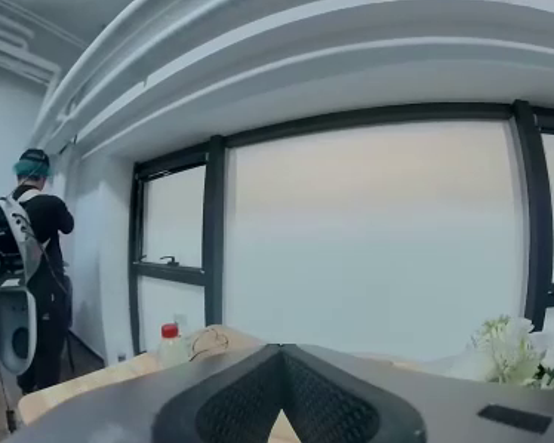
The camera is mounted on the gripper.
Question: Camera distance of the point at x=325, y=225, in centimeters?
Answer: 106.8

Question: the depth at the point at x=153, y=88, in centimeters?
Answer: 107.9

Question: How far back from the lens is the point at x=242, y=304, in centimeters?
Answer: 121.1

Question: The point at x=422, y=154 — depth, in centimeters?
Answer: 91.2

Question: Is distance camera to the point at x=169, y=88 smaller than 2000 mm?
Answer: yes

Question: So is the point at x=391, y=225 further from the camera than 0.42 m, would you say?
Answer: yes

